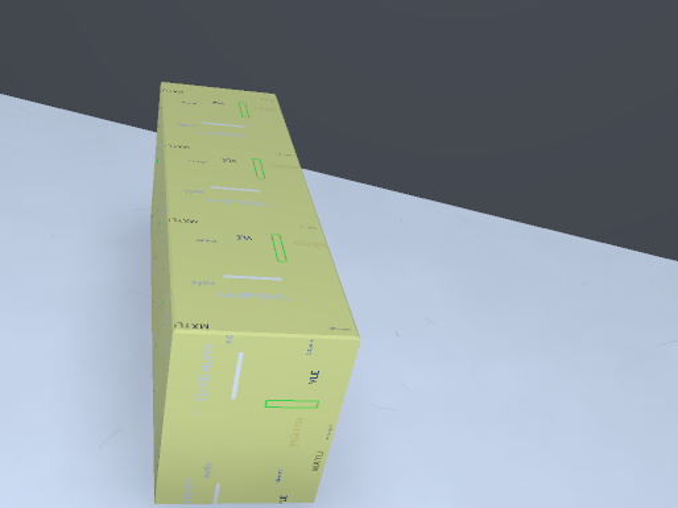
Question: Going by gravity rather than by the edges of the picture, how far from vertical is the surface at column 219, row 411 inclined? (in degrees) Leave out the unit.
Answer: 0

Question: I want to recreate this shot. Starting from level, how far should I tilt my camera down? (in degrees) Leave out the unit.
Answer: 31

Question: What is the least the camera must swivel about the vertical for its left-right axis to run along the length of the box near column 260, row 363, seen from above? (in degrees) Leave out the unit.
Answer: 78

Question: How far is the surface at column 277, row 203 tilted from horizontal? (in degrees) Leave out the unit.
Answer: 0

